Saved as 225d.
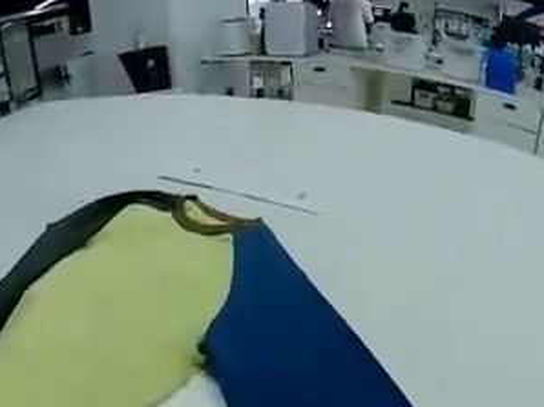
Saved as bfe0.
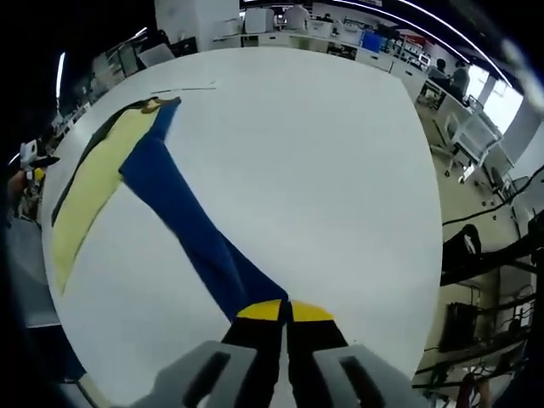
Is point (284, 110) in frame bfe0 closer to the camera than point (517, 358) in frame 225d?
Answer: Yep.
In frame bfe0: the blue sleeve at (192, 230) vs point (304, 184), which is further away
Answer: point (304, 184)
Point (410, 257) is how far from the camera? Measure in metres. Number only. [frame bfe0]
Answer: 0.142
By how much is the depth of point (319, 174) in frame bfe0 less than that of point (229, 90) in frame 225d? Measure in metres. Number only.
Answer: 3.099
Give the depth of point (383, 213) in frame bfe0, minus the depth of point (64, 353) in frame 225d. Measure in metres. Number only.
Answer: -0.124
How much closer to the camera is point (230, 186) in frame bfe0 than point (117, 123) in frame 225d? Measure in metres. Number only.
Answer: 0.882
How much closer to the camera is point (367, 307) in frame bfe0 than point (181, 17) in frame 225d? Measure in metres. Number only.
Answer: 2.637
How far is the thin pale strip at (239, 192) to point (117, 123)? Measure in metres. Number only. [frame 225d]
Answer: 0.664
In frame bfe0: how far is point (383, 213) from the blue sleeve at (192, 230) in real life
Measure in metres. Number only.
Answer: 0.183
